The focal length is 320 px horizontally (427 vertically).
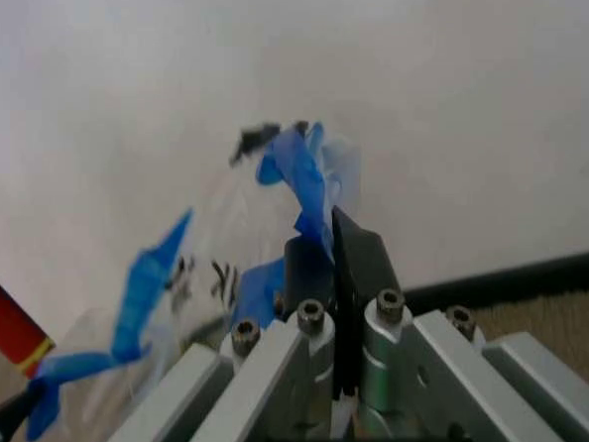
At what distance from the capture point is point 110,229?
58.4cm

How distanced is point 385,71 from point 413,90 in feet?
0.126

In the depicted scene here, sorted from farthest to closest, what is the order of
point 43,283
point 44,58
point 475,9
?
point 43,283 → point 44,58 → point 475,9

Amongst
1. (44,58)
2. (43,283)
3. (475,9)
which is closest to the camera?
(475,9)

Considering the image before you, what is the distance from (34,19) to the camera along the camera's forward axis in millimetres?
426

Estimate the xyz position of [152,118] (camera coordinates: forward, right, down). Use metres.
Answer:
(0.462, -0.207, -0.111)

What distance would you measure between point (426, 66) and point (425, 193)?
129mm

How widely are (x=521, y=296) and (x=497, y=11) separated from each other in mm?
316

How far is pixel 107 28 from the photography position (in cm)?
41.3

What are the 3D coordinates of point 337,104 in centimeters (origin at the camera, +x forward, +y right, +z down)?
(40.3, 5.3, -10.9)

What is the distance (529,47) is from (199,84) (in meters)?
0.384

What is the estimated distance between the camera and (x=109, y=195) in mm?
546

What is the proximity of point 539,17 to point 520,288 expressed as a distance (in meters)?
0.286

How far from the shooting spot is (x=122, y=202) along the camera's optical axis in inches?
21.60

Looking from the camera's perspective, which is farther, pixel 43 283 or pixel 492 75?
pixel 43 283

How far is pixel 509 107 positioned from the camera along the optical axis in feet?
1.205

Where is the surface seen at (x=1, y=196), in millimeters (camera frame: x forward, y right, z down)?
(604, -563, -35)

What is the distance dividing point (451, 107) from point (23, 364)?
3.585ft

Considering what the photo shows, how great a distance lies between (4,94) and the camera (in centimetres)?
49.3

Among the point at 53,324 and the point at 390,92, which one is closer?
the point at 390,92

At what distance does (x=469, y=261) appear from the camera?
18.58 inches

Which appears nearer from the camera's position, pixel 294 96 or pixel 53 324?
pixel 294 96

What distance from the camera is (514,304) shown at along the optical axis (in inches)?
19.07
